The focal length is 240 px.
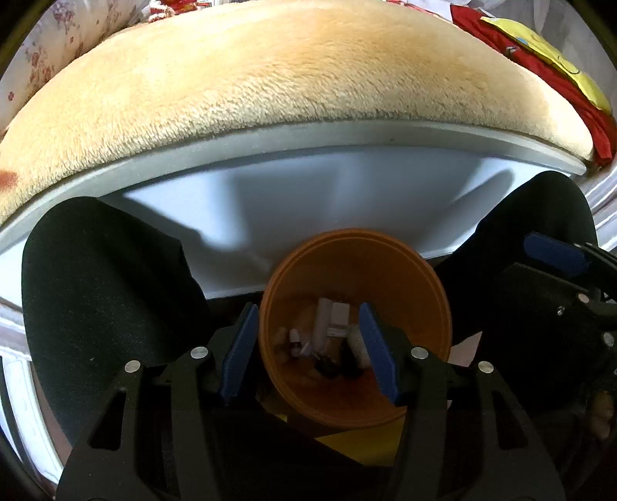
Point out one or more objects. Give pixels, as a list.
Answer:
- orange bin [436,305]

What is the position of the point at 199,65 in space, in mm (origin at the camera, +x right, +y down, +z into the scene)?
(-49, -82, 73)

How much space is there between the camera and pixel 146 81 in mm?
68

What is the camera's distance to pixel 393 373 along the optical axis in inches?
2.72

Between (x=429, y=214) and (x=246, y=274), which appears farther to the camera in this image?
(x=246, y=274)

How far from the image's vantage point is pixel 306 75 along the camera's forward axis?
3.41 inches

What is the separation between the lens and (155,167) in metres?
0.107

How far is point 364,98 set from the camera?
3.91 inches

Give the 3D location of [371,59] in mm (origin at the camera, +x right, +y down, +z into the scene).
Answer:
(30, -94, 85)

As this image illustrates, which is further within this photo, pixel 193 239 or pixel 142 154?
pixel 193 239

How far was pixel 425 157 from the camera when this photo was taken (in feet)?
0.605

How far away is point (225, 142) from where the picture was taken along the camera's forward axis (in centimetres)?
10.8

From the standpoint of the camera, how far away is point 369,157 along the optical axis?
179 mm

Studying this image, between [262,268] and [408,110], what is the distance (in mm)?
296

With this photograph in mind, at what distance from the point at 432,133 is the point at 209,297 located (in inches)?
16.52

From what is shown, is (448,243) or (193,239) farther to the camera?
(448,243)

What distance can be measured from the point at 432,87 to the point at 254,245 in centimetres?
24.7

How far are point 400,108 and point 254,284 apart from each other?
36.6 centimetres
